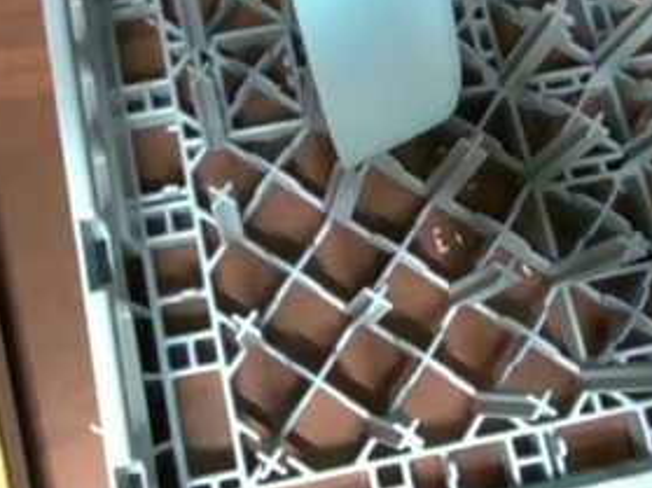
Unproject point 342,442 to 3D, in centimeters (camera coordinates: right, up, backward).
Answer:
(0.8, -9.8, -37.8)

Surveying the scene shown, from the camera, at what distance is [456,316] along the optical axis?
15.48 inches

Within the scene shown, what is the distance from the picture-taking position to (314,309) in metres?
0.388

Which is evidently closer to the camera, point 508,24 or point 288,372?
point 288,372

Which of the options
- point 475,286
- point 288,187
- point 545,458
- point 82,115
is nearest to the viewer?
point 82,115

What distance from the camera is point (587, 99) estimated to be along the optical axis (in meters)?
0.411

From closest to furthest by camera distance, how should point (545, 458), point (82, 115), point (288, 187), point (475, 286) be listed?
point (82, 115), point (475, 286), point (545, 458), point (288, 187)

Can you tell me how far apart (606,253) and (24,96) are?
0.997 feet

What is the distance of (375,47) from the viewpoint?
0.235m

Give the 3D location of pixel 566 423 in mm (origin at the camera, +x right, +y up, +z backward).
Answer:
(115, -86, -371)

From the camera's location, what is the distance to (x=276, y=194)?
0.397m

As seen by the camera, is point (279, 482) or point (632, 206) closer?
point (279, 482)

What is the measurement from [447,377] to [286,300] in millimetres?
88

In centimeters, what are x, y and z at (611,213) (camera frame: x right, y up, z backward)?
(14.2, 1.5, -38.5)

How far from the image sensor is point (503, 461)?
0.373m

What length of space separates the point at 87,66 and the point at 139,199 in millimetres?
72

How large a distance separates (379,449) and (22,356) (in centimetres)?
18.3

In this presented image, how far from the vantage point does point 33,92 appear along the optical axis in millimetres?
403

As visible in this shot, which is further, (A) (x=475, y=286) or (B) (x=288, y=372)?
(B) (x=288, y=372)

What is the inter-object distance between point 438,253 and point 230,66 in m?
0.146

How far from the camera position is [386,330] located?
375mm

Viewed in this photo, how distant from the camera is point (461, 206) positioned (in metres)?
0.403

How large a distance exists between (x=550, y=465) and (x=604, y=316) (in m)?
0.081
